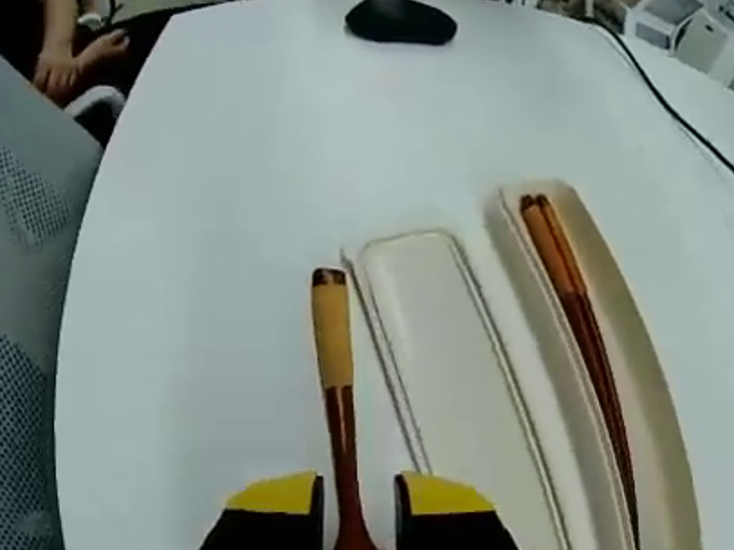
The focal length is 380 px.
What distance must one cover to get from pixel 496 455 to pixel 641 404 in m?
0.082

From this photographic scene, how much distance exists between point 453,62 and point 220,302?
10.54 inches

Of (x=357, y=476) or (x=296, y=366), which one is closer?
(x=357, y=476)

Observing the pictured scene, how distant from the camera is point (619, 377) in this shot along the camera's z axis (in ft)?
0.501

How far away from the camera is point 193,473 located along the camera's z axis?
13.0cm

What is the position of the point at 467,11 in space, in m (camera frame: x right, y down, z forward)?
(0.119, -0.309, 0.357)

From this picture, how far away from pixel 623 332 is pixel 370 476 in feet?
0.457

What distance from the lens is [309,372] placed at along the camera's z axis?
155mm

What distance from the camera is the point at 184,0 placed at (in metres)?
2.128

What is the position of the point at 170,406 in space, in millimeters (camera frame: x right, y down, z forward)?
(-85, 56, 143)

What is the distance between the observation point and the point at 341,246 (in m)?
0.186

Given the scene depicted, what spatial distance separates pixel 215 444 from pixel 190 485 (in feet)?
0.072

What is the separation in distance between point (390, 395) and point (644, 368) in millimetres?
128

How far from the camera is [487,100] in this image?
25.9 centimetres

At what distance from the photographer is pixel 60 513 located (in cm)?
10.9

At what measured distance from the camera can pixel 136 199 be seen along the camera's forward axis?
0.197 metres

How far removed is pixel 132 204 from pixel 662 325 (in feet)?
1.069

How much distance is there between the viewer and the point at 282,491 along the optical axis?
0.288 ft

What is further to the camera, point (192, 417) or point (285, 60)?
point (285, 60)

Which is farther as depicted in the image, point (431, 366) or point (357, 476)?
point (431, 366)

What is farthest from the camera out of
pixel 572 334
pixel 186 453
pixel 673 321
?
pixel 673 321

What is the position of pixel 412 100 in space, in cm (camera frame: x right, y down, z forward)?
(3.3, -12.5, 25.0)

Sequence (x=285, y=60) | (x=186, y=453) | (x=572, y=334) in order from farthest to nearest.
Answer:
(x=285, y=60), (x=572, y=334), (x=186, y=453)
